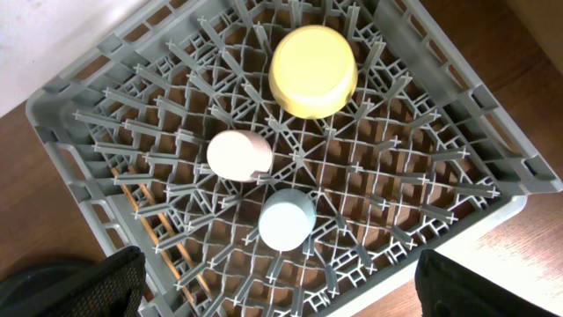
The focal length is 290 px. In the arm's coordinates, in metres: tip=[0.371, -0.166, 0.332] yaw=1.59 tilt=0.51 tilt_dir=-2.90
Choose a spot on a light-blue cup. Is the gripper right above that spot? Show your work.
Light-blue cup: pixel (288, 216)
Going straight down, the gripper lands at: (305, 199)
Gap right in the image ≈ -0.018 m
Gap up in the image ≈ -0.017 m
Image right, in the arm's axes = (cos(yaw), sin(yaw)) = (cos(1.59), sin(1.59)) = (-0.019, 1.000)
Image up, in the arm's axes = (-sin(yaw), cos(yaw)) = (-1.000, -0.019)
Move = gap right * image right + gap up * image up = -0.018 * (-0.019, 1.000) + (-0.017) * (-1.000, -0.019) = (0.017, -0.018) m
New position = tip + move = (0.371, -0.166) + (0.017, -0.018) = (0.388, -0.184) m
Length of the move = sqrt(0.017^2 + (-0.018)^2) = 0.025 m
Lined up (within 0.02 m)? 0.025 >= 0.02, so no
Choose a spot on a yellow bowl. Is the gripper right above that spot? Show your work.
Yellow bowl: pixel (313, 70)
Going straight down, the gripper lands at: (305, 199)
Gap right in the image ≈ 0.011 m
Gap up in the image ≈ 0.157 m
Image right, in the arm's axes = (cos(yaw), sin(yaw)) = (cos(1.59), sin(1.59)) = (-0.019, 1.000)
Image up, in the arm's axes = (-sin(yaw), cos(yaw)) = (-1.000, -0.019)
Move = gap right * image right + gap up * image up = 0.011 * (-0.019, 1.000) + 0.157 * (-1.000, -0.019) = (-0.157, 0.008) m
New position = tip + move = (0.371, -0.166) + (-0.157, 0.008) = (0.214, -0.158) m
Length of the move = sqrt((-0.157)^2 + 0.008^2) = 0.157 m
Lined up (within 0.02 m)? 0.157 >= 0.02, so no
